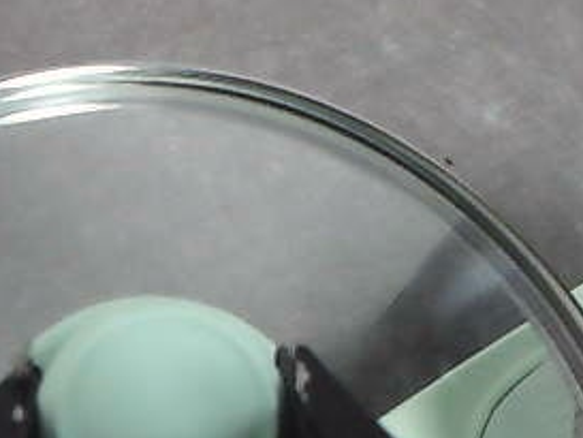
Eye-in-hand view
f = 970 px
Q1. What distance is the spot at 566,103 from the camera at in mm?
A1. 529 mm

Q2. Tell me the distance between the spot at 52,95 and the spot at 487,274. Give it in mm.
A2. 84 mm

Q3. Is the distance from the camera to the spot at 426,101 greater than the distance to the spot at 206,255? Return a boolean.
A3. true

